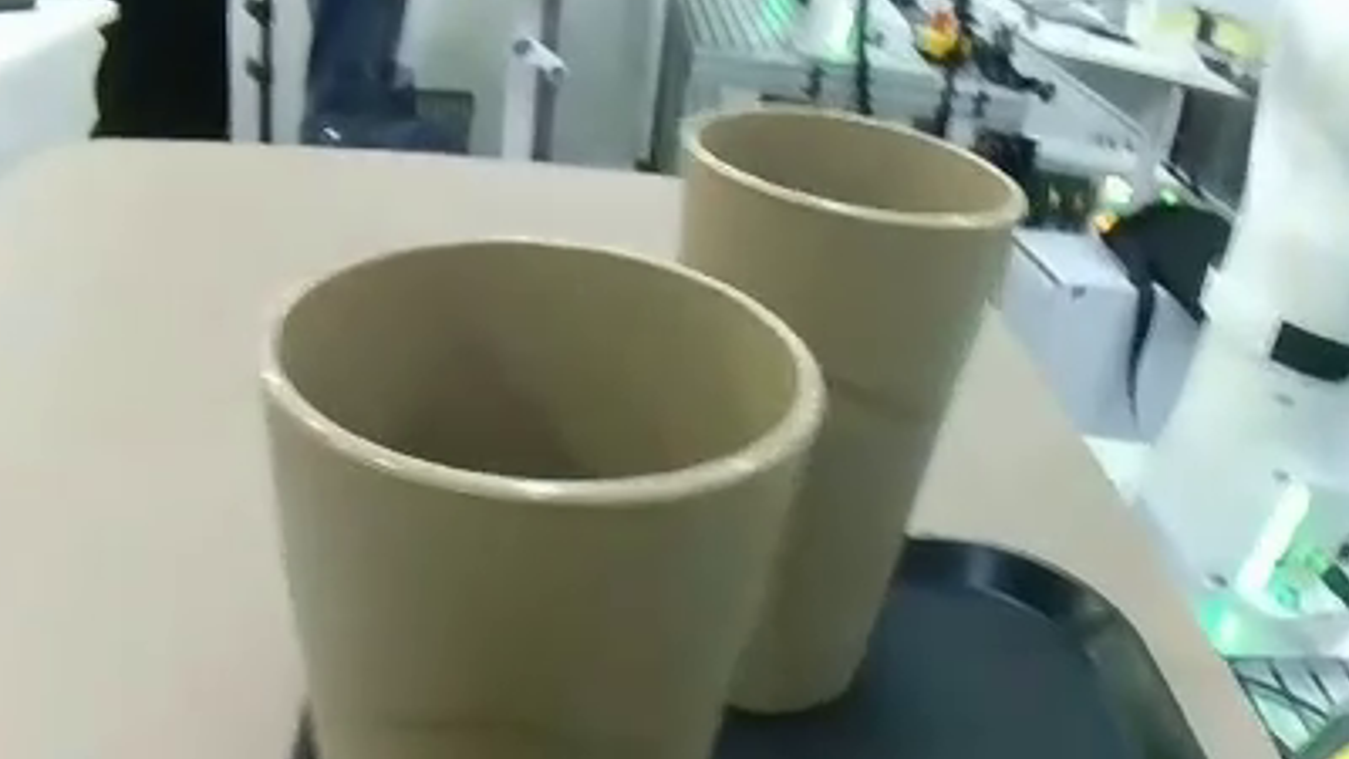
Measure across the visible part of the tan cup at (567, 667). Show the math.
Actual span ≈ 7.1 cm
Endpoints: (290, 579), (721, 717)
Span in pixels = √((721 - 290)² + (717 - 579)²) = 453 px
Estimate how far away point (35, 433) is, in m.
0.431
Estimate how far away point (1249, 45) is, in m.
1.937
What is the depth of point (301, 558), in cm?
17.4
